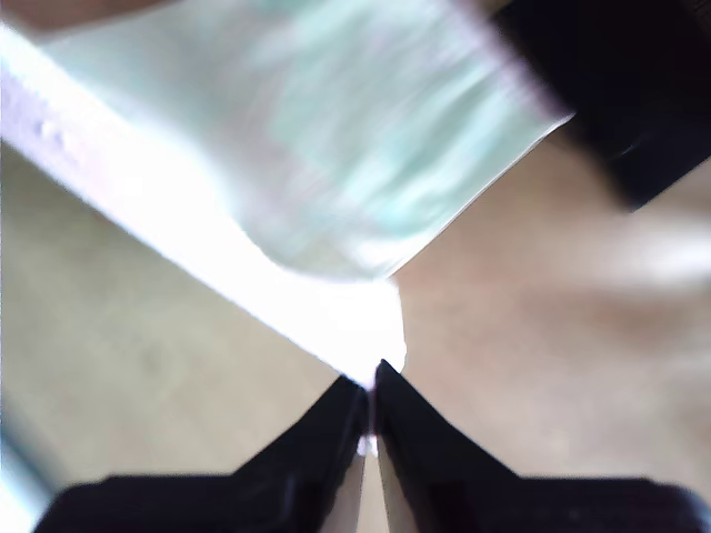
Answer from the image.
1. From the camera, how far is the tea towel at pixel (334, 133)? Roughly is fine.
0.36 m.
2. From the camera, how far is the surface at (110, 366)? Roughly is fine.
0.34 m.
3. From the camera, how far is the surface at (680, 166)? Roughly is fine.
0.38 m.
